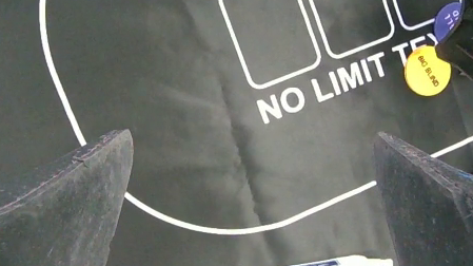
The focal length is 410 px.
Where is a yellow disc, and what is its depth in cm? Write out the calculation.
Position in the image: (427, 72)
Edge pixels: (410, 55), (443, 90)
Size in the image = sqrt((443 - 410)^2 + (90 - 55)^2) = 48 px
True size: about 4.9 cm
Depth = focal length * true size / size in the image = 410 * 4.9 / 48 = 41.9 cm
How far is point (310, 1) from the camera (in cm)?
37.8
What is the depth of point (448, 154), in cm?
40.9
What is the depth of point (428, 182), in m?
0.100
